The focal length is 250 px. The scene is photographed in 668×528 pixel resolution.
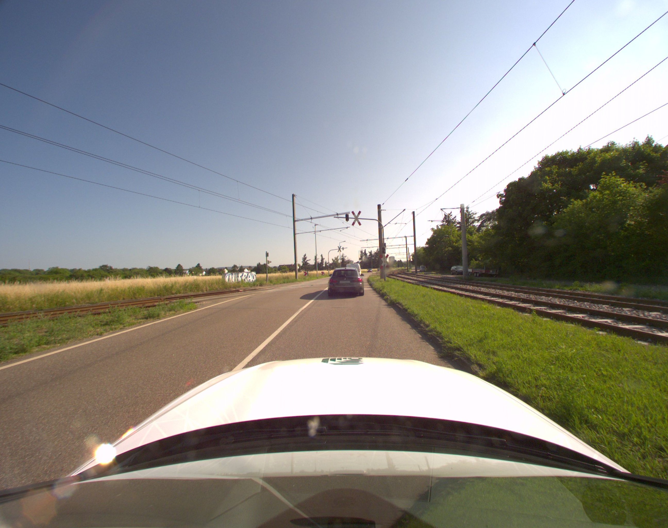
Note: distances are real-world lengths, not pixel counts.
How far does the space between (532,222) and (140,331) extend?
99.2ft

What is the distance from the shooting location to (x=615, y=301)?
7.90 m

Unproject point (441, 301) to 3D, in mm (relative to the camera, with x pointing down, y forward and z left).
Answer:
(1236, 7967, -3286)

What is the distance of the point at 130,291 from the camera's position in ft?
46.8

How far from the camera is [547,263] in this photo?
21.6 metres

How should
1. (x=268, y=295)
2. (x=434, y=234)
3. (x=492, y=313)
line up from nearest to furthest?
(x=492, y=313)
(x=268, y=295)
(x=434, y=234)

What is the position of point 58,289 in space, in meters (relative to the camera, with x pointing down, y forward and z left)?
(1.31, 12.18, 13.65)

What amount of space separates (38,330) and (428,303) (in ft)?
30.4

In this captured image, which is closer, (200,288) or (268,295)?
(268,295)

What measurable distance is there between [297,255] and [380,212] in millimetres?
11703

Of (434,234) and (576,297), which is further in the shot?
(434,234)

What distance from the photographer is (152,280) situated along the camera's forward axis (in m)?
16.4

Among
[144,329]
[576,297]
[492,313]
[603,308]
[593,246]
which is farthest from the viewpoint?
[593,246]

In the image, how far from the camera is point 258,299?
11785mm

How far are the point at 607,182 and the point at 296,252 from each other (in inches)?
1092

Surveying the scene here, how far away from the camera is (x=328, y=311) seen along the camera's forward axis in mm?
8499

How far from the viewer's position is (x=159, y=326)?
6.67 m

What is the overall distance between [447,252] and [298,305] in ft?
157

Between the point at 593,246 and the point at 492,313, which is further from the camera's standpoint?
the point at 593,246

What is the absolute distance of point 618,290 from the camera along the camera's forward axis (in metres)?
10.2

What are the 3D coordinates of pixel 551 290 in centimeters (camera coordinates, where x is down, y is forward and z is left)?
(135, 1226, -1043)

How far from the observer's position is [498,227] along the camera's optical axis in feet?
94.6

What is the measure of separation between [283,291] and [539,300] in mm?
12477
